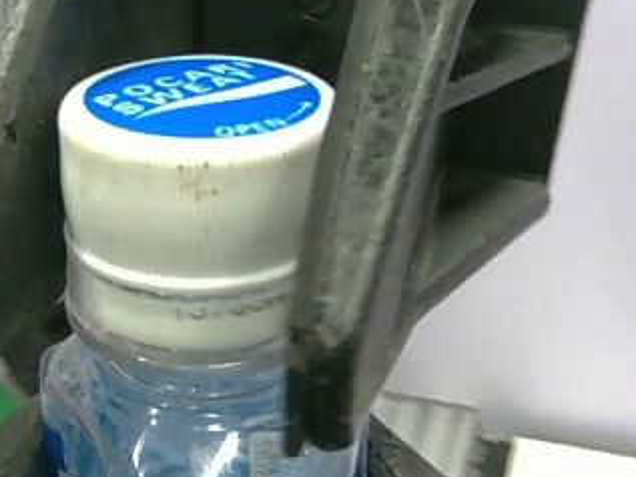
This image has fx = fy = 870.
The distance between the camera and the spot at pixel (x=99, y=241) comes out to 89 mm.
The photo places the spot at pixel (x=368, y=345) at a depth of 75 mm.
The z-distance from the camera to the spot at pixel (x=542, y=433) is 803 mm.
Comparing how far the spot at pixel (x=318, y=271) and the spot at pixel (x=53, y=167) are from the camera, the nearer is the spot at pixel (x=318, y=271).
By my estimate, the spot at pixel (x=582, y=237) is 651 mm from the camera.
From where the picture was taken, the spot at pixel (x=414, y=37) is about 82 mm away.
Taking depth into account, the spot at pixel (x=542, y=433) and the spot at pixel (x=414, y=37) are 772 mm apart.
